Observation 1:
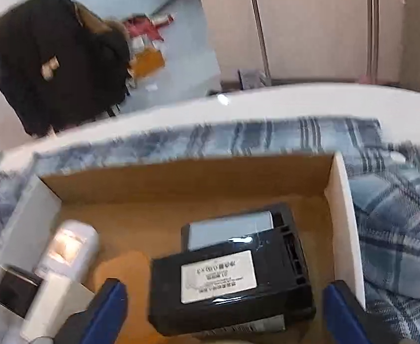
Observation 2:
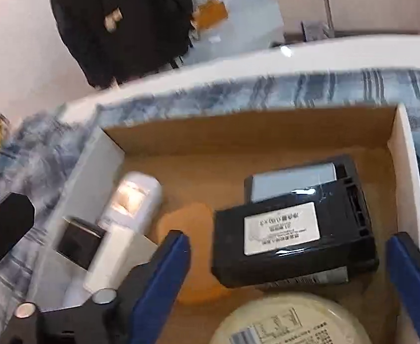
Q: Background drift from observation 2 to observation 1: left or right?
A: left
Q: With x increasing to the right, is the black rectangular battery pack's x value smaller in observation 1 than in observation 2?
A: yes
